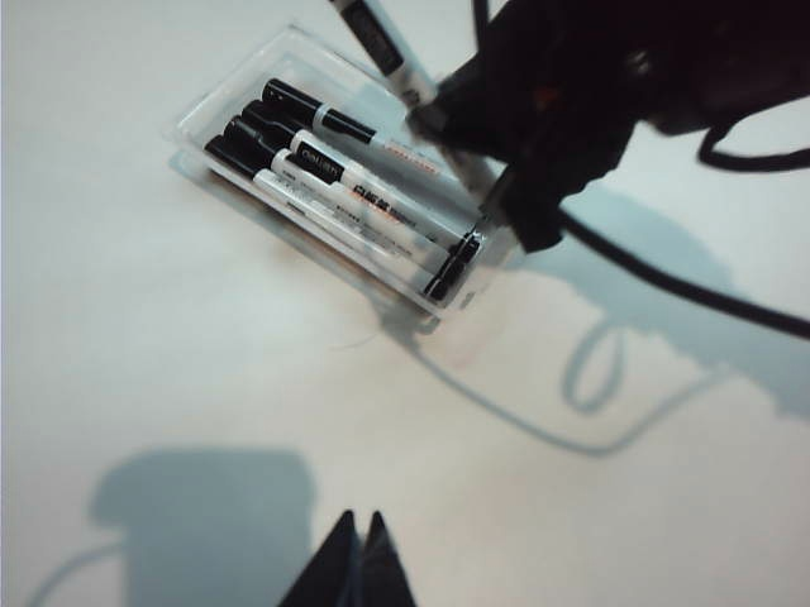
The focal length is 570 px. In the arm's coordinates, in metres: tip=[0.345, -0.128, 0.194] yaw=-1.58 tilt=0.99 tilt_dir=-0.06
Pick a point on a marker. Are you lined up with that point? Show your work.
Marker: pixel (282, 98)
Spot straight below the gripper: (359, 578)
Offset right in the image ≈ -0.052 m
Offset up in the image ≈ 0.218 m
Image right, in the arm's axes = (cos(yaw), sin(yaw)) = (cos(-1.58), sin(-1.58)) = (-0.009, -1.000)
Image up, in the arm's axes = (-sin(yaw), cos(yaw)) = (1.000, -0.009)
Move = offset right × image right + offset up × image up = -0.052 × (-0.009, -1.000) + 0.218 × (1.000, -0.009) = (0.218, 0.050) m
Target = tip + move = (0.345, -0.128) + (0.218, 0.050) = (0.563, -0.078) m
Length of the move = √(0.218² + 0.050²) = 0.224 m
Lined up (within 0.02 m)? 0.224 ≥ 0.02, so no
